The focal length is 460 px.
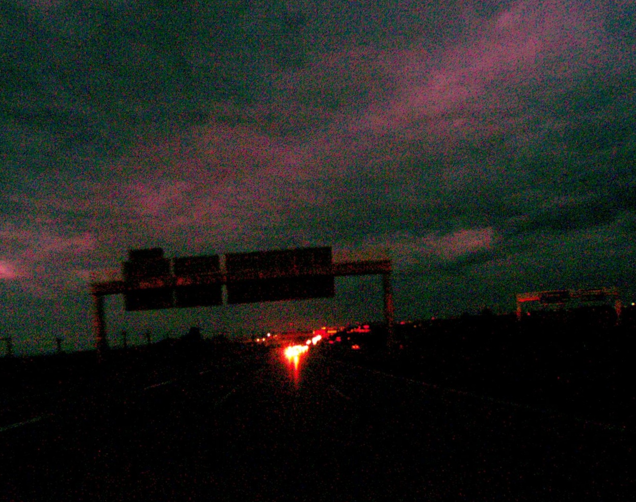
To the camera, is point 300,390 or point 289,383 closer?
point 300,390

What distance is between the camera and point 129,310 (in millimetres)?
38685

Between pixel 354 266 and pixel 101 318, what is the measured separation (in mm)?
21506

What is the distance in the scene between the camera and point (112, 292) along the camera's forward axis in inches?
1478

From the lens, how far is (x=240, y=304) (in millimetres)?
38990

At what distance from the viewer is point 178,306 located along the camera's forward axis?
3887 cm

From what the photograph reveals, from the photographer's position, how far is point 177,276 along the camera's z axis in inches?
1494

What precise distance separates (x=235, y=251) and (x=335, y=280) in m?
8.74

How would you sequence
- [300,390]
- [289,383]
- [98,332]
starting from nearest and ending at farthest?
[300,390], [289,383], [98,332]

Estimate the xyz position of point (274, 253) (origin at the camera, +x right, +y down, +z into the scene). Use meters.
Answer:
(-3.34, 0.15, 36.44)

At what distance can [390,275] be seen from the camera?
3847 centimetres

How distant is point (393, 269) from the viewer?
3859cm

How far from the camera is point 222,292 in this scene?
3911 centimetres

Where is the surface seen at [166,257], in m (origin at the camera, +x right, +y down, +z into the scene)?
(-12.83, 0.45, 39.47)

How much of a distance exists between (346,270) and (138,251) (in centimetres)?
1766

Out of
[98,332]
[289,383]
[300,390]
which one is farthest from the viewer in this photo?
[98,332]

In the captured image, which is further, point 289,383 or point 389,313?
point 389,313

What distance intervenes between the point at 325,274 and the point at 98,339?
777 inches

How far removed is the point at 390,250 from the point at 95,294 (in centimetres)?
2455

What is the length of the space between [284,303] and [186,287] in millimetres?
8972

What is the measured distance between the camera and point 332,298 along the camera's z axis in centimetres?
3922

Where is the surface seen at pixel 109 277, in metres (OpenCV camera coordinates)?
(-17.79, 2.02, 38.89)
